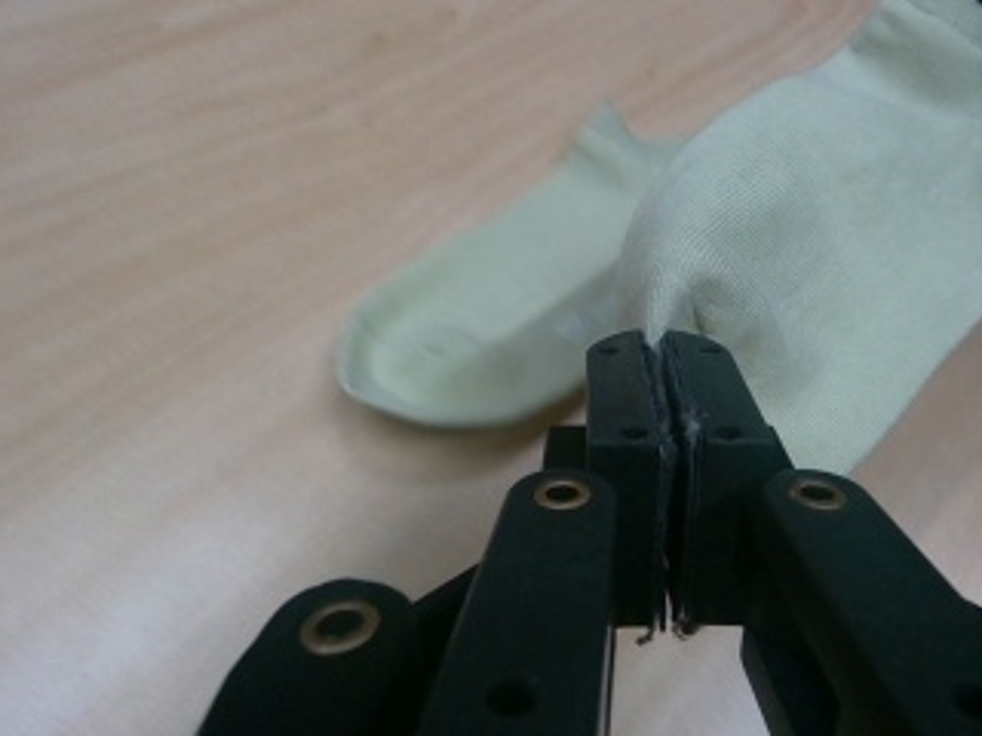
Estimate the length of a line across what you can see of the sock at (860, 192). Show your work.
Actual size ~ 7.3 cm
Endpoints: (767, 87), (974, 321)
Size in the image = sqrt((974 - 767)**2 + (321 - 87)**2) = 312 px
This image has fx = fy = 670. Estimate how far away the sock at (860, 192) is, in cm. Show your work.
Depth = focal length * actual size / size in the image = 670 * 7.3 / 312 = 15.7 cm
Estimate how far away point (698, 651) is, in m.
0.181
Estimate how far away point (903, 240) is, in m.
0.155
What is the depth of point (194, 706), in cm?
15.7
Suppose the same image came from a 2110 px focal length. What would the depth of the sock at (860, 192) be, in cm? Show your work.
Depth = focal length * actual size / size in the image = 2110 * 7.3 / 312 = 49.4 cm
